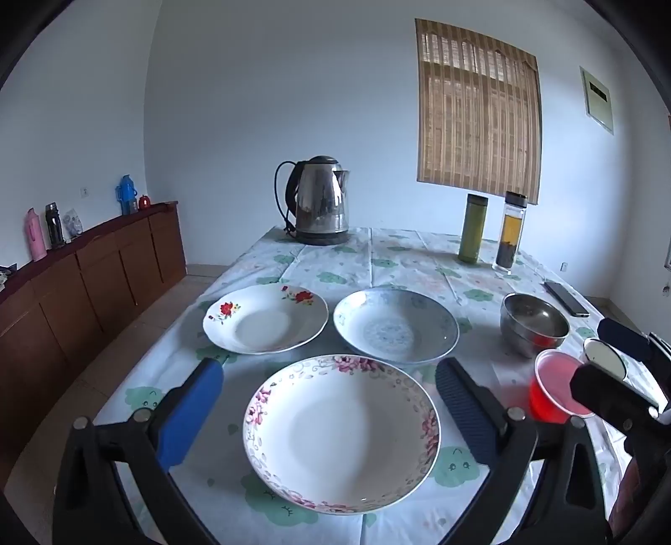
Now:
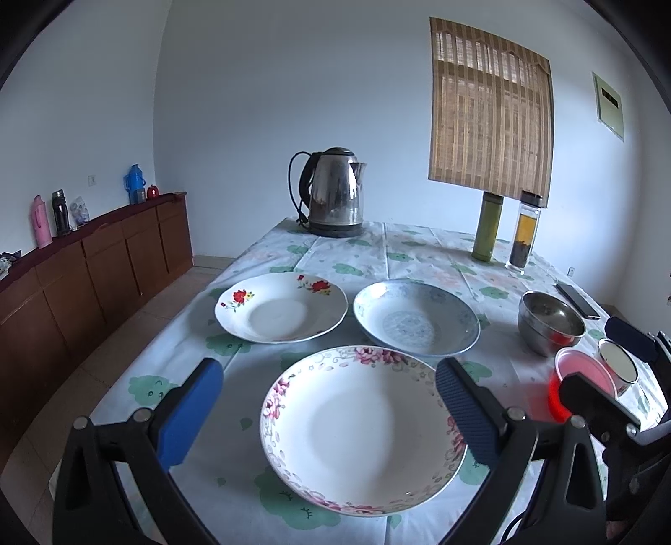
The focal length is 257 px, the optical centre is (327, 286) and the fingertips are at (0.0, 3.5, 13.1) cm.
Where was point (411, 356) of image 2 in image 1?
[387, 363]
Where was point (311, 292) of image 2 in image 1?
[295, 302]
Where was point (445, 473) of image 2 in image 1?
[417, 475]
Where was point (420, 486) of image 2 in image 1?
[393, 487]
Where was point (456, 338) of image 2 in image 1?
[436, 343]
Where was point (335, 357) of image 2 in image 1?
[314, 366]
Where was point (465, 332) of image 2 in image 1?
[444, 338]
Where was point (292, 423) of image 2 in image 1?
[274, 428]
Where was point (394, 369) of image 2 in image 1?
[371, 376]
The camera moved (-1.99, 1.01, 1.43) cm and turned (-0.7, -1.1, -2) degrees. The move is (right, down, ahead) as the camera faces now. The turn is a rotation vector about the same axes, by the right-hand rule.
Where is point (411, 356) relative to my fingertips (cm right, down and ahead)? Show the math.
Same point in image 1: (387, 363)
Lens distortion: too large to triangulate
Depth ≈ 25.1 cm
Right of the camera ≈ 8.7 cm
Down from the camera ≈ 7.2 cm
Offset = (right, down, depth) - fingertips = (8.7, 7.2, 25.1) - (0.0, 3.5, 13.1) = (8.7, 3.7, 12.0) cm
Would the fingertips close on that exact spot? no
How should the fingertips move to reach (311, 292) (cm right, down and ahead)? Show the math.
Same point in image 1: (295, 302)
Lens distortion: too large to triangulate
Depth ≈ 39.0 cm
Right of the camera = (x - centre x) × depth / focal length = (311 - 327) × 39.0 / 257 = -2.4 cm
Down from the camera = (y - centre y) × depth / focal length = (292 - 286) × 39.0 / 257 = 0.9 cm
Offset = (right, down, depth) - fingertips = (-2.4, 0.9, 39.0) - (0.0, 3.5, 13.1) = (-2.4, -2.6, 25.9) cm
Would the fingertips close on that exact spot? no
